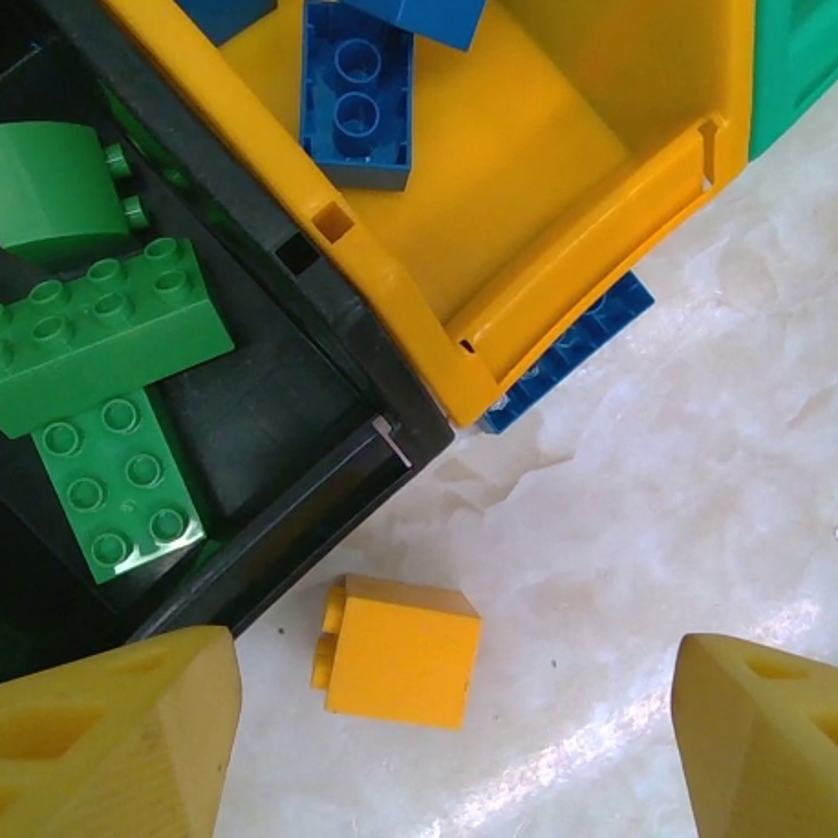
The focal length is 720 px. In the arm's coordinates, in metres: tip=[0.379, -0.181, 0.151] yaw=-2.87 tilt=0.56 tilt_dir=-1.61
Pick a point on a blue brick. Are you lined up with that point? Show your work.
Blue brick: pixel (569, 348)
Spot straight below the gripper: (376, 544)
Error right in the image ≈ 0.056 m
Error up in the image ≈ 0.060 m
Image right, in the arm's axes = (cos(yaw), sin(yaw)) = (cos(-2.87), sin(-2.87)) = (-0.963, -0.268)
Image up, in the arm's axes = (-sin(yaw), cos(yaw)) = (0.268, -0.963)
Move = error right * image right + error up * image up = 0.056 * (-0.963, -0.268) + 0.060 * (0.268, -0.963) = (-0.038, -0.073) m
Goal = tip + move = (0.379, -0.181) + (-0.038, -0.073) = (0.341, -0.254) m
Length of the move = sqrt((-0.038)^2 + (-0.073)^2) = 0.082 m
Lined up (within 0.02 m)? 0.082 >= 0.02, so no
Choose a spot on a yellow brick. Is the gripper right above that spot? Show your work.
Yellow brick: pixel (403, 648)
Spot straight below the gripper: (376, 544)
Error right in the image ≈ 0.005 m
Error up in the image ≈ -0.025 m
Image right, in the arm's axes = (cos(yaw), sin(yaw)) = (cos(-2.87), sin(-2.87)) = (-0.963, -0.268)
Image up, in the arm's axes = (-sin(yaw), cos(yaw)) = (0.268, -0.963)
Move = error right * image right + error up * image up = 0.005 * (-0.963, -0.268) + (-0.025) * (0.268, -0.963) = (-0.012, 0.023) m
Goal = tip + move = (0.379, -0.181) + (-0.012, 0.023) = (0.367, -0.158) m
Length of the move = sqrt((-0.012)^2 + 0.023^2) = 0.026 m
Lined up (within 0.02 m)? 0.026 >= 0.02, so no
